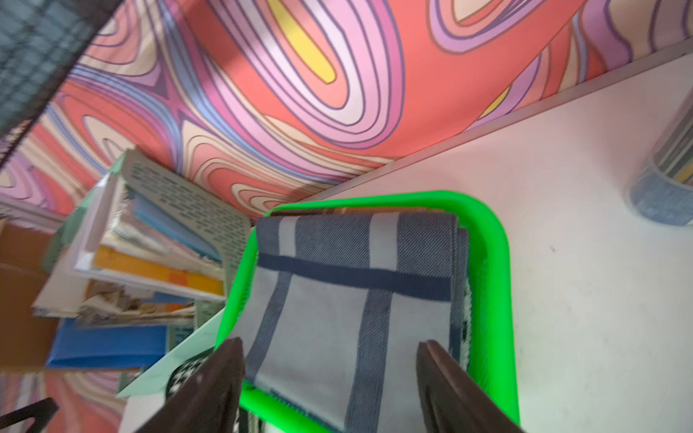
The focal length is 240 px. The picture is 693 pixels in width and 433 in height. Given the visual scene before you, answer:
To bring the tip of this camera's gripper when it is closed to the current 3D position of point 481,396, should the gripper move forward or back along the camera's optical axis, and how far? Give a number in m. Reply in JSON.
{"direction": "back", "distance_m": 0.029}

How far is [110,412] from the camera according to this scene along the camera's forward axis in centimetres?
60.9

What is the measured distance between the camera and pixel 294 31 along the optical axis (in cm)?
30.5

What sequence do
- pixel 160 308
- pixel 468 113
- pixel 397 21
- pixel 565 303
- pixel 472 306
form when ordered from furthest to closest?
pixel 160 308 > pixel 468 113 > pixel 397 21 > pixel 565 303 > pixel 472 306

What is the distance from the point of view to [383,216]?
0.934 ft

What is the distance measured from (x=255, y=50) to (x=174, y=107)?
0.168 metres

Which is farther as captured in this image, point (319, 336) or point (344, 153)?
point (344, 153)

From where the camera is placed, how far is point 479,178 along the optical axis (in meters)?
0.366

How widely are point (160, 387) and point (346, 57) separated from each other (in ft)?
2.254

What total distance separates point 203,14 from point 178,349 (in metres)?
0.493

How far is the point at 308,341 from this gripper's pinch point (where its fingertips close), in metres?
0.211

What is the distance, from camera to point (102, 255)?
13.15 inches

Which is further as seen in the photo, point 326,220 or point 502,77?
point 502,77

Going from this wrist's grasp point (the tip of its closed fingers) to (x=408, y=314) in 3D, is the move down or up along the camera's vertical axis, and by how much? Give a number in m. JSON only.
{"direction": "down", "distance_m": 0.042}

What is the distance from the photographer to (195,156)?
1.542 ft

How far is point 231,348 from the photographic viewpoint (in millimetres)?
85

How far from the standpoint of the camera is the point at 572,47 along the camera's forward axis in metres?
0.321

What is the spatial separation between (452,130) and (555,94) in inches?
5.79

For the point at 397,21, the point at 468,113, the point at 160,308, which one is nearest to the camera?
the point at 397,21

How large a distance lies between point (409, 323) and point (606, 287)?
21.3 centimetres

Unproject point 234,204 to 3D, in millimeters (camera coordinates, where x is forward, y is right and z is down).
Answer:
(597, -252, -28)

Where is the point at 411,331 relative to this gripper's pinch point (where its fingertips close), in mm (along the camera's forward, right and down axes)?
(141, 72, 54)

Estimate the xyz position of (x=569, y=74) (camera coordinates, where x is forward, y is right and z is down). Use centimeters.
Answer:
(34.9, 33.6, -19.1)

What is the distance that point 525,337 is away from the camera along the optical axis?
269 mm

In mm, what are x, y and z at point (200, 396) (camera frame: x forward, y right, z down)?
(66, -37, 46)

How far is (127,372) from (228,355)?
2.057 ft

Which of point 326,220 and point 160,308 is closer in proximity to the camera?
point 326,220
